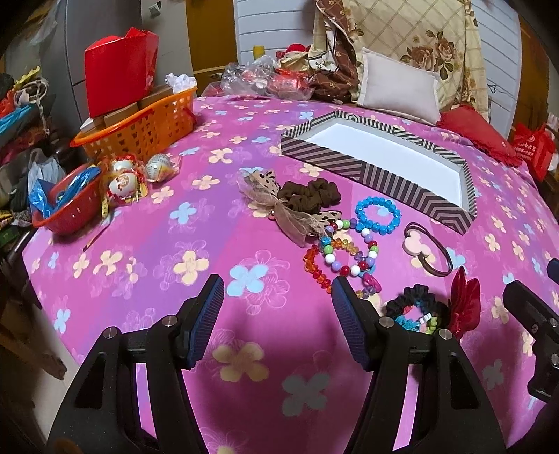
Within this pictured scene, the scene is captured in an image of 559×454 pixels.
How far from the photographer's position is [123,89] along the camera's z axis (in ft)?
0.906

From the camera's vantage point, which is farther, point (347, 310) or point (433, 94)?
point (433, 94)

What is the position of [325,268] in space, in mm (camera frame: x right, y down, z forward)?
(47, 39, 201)

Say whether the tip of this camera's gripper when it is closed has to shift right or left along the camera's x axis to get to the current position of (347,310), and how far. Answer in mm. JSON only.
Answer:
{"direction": "right", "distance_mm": 33}

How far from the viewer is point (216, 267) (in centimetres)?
20.6

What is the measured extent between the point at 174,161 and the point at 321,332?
1.147 feet

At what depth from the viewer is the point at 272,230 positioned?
239mm

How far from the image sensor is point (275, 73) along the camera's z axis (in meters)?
0.799

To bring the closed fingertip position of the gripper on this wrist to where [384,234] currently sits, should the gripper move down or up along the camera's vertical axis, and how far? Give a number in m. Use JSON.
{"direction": "up", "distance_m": 0.028}

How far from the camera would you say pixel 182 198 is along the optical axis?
0.288 m

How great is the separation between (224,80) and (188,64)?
0.708 metres

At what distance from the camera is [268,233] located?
236 mm

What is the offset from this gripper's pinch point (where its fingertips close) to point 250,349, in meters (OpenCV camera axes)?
(-0.020, 0.061, 0.019)

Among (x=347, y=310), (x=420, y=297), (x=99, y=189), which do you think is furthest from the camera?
(x=99, y=189)

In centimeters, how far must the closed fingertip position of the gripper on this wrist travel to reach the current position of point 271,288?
6.1

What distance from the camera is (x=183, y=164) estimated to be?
35.3 cm

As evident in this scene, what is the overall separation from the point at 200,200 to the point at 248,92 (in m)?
0.678

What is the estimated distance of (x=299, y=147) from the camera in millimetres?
327

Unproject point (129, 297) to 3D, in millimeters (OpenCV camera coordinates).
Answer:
(-154, 72, 178)

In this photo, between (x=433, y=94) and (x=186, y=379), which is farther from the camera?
(x=433, y=94)

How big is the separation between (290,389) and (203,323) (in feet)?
0.323

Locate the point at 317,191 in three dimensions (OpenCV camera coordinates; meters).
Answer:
(0.050, -0.046, 0.260)

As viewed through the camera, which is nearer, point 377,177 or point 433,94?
point 377,177

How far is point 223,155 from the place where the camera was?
0.356 m

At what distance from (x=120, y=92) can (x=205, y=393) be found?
0.490 m

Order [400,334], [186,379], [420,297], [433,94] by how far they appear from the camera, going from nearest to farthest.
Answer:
[400,334] < [186,379] < [420,297] < [433,94]

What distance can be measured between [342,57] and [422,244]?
95.2cm
